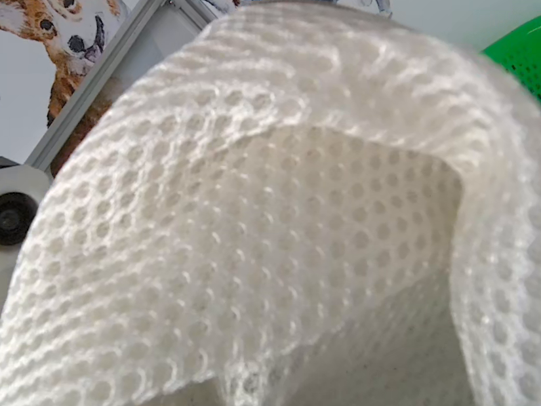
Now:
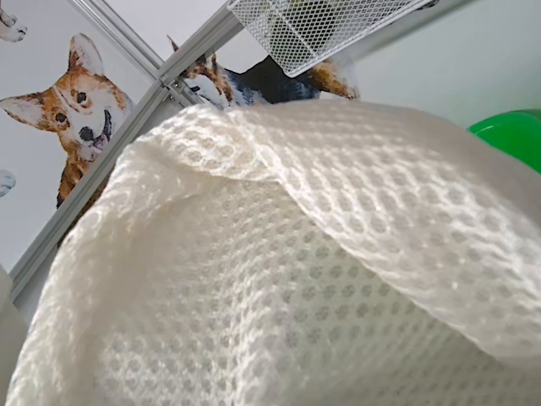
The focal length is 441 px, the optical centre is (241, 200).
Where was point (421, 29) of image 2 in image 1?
out of view
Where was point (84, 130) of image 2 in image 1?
[74, 40]
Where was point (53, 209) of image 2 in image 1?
[43, 128]
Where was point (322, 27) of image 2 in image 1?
out of view
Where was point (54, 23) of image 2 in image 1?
out of view
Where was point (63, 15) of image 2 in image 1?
out of view
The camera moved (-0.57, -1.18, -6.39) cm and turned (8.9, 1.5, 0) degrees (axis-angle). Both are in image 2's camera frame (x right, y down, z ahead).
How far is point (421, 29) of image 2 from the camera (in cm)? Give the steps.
Same point in image 1: out of view, so can't triangulate
Estimated depth ≈ 55.8 cm
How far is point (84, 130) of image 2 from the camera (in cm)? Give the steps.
Same point in image 1: (74, 40)
Lens distortion: small, but non-square pixels can throw off triangulation
Estimated depth ≈ 80.8 cm
